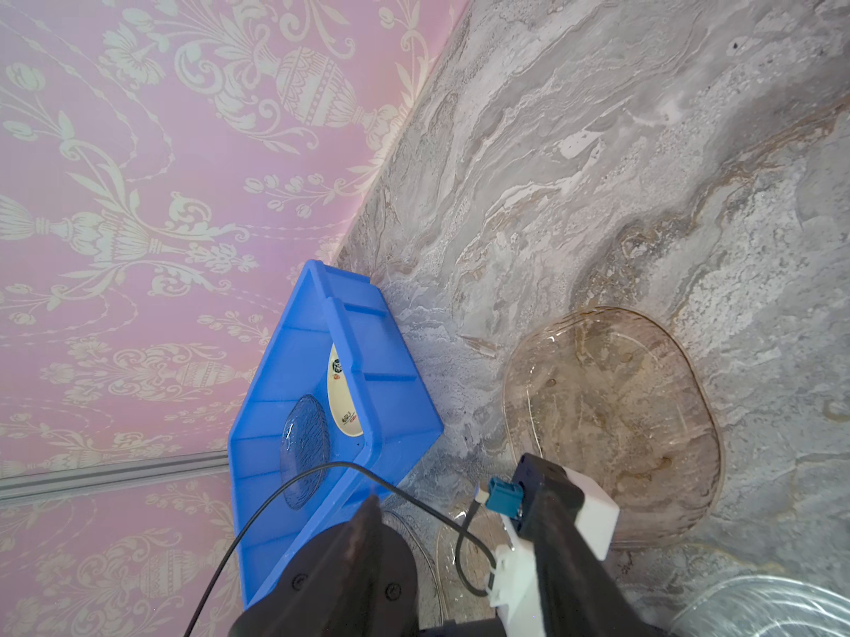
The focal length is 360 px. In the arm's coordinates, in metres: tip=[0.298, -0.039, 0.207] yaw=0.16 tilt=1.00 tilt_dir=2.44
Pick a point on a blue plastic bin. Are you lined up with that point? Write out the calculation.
Blue plastic bin: at (338, 310)
Where the gripper would land if lowered straight down: (670, 443)
Gap right in the image ≈ -0.265 m
Gap up in the image ≈ 0.109 m
Image right, in the arm's axes = (cos(yaw), sin(yaw)) = (cos(0.16), sin(0.16)) = (0.987, 0.159)
Image up, in the arm's axes = (-sin(yaw), cos(yaw)) = (-0.159, 0.987)
Move = gap right · image right + gap up · image up = -0.265 · (0.987, 0.159) + 0.109 · (-0.159, 0.987) = (-0.279, 0.065) m
Goal = tip + move = (0.298, -0.039) + (-0.279, 0.065) = (0.019, 0.026) m
Length of the move = √((-0.279)² + 0.065²) = 0.286 m
Lined up (within 0.02 m)? 0.286 ≥ 0.02, so no
